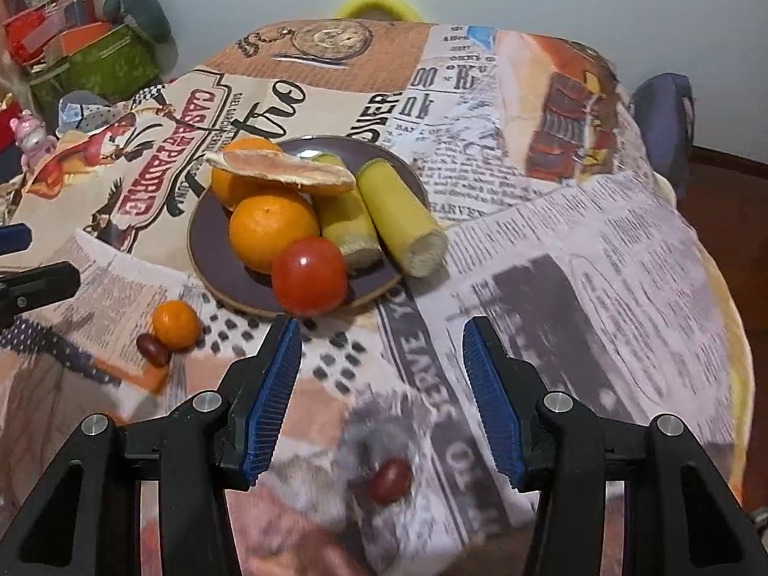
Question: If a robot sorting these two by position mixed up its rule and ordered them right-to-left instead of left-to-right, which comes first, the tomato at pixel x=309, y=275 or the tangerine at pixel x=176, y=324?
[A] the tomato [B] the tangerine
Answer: [A]

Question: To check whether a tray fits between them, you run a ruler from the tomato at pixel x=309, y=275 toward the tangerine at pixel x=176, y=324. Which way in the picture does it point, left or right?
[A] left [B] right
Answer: [A]

